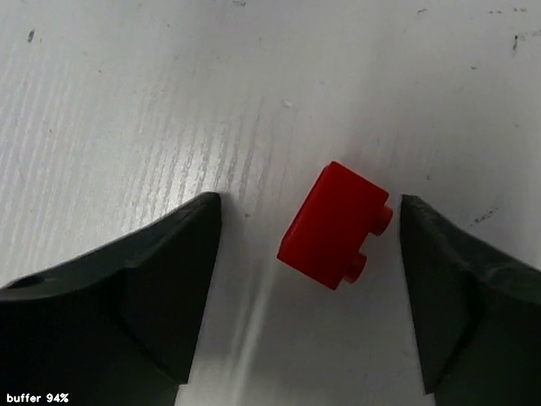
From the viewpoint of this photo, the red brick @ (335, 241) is 12.3 cm away.
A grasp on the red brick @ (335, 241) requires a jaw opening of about 2.0 cm.
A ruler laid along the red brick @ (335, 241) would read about 3.2 cm.
